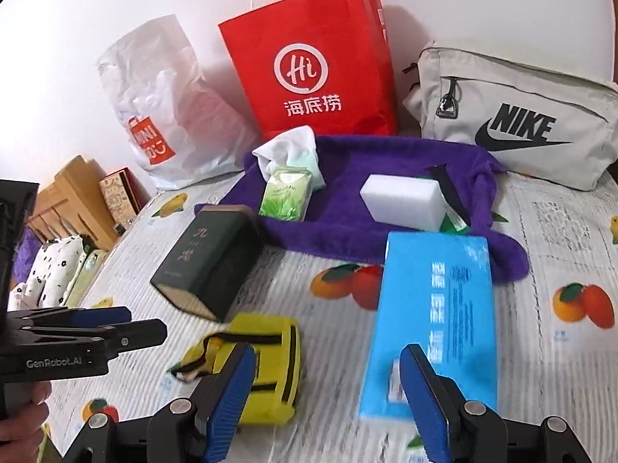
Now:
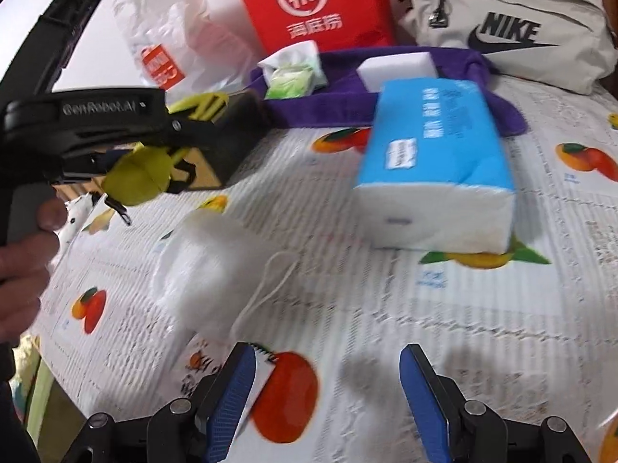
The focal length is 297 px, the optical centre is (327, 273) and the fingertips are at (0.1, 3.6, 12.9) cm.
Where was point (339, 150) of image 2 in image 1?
[338, 296]
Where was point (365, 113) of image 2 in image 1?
[367, 252]
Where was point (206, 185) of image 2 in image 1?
[204, 314]
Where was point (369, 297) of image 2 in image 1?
out of view
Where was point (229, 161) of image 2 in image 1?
[226, 290]
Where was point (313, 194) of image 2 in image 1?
[312, 357]
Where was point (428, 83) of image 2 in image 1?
[437, 250]
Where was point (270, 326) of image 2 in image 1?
out of view
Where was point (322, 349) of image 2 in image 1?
out of view
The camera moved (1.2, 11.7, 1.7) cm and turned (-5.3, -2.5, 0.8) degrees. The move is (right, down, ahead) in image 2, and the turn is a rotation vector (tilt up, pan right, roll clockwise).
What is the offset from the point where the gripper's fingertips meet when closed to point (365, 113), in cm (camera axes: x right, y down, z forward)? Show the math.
Match in image 1: (367, 252)
Lens distortion: too large to triangulate
Estimated depth ≈ 27.4 cm
Right of the camera ≈ 4.0 cm
Down from the camera ≈ -16.6 cm
From the fingertips = (right, down, depth) − fingertips = (4.0, -16.6, 27.4) − (0.1, 3.6, 12.9) = (3.9, -20.2, 14.5) cm
Would closing now pinch that exact spot? no
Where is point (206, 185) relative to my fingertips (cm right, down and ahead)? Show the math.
Match in image 1: (204, 314)
Lens distortion: too large to triangulate
Estimated depth ≈ 29.3 cm
Right of the camera ≈ -13.2 cm
Down from the camera ≈ -9.6 cm
From the fingertips = (right, down, depth) − fingertips = (-13.2, -9.6, 29.3) − (0.1, 3.6, 12.9) = (-13.3, -13.2, 16.4) cm
Would closing now pinch that exact spot? no
